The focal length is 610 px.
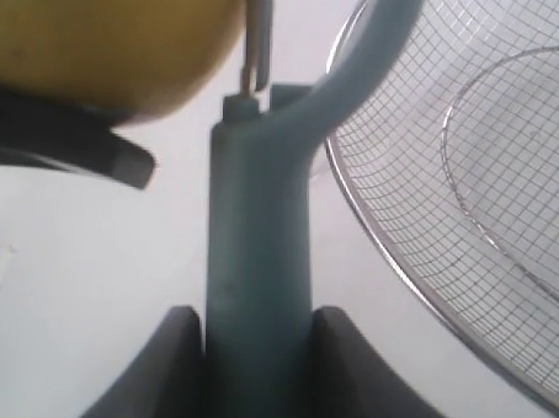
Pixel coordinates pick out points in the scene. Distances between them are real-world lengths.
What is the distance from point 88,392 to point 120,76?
0.301 metres

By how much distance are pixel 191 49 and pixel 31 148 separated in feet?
0.110

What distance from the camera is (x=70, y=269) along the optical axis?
0.387 m

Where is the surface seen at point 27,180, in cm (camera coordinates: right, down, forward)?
(-17.9, -2.1, 42.6)

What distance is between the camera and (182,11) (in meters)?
0.094

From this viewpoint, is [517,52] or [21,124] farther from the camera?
[517,52]

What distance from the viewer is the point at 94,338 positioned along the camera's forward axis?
1.196ft

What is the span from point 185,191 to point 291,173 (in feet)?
0.925

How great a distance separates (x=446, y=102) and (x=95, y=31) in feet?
0.894

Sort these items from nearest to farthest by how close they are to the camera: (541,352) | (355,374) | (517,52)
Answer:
(355,374), (541,352), (517,52)

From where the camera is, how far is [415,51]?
335mm

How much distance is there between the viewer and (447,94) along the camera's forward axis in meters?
0.336

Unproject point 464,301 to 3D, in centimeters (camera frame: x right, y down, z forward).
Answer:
(8.9, 4.5, 30.0)

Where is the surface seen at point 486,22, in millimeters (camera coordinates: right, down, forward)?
(112, -101, 334)

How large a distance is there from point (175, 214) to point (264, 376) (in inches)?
11.10

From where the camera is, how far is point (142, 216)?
38.1cm

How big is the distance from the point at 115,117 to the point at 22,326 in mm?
323

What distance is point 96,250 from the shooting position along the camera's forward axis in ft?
1.262

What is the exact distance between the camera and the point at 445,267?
12.07 inches

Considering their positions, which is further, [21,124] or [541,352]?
[541,352]

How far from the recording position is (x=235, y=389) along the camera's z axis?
0.100m

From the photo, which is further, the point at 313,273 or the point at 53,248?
the point at 53,248

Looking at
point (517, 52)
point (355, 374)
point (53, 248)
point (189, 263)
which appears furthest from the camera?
point (53, 248)
